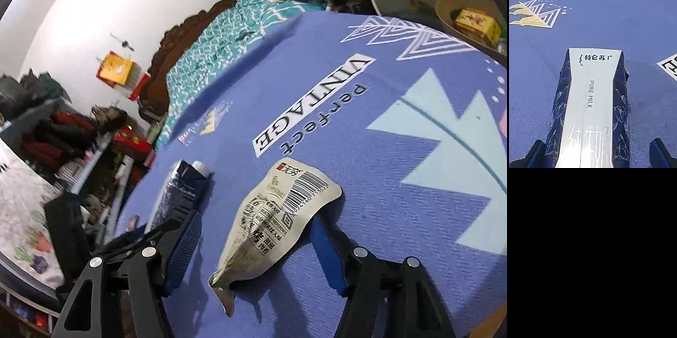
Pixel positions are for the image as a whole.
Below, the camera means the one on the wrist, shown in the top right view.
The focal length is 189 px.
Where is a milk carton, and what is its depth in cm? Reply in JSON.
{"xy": [591, 136], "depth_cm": 10.5}
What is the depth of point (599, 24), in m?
0.274
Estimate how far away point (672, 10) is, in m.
0.346
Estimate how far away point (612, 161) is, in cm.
9.7
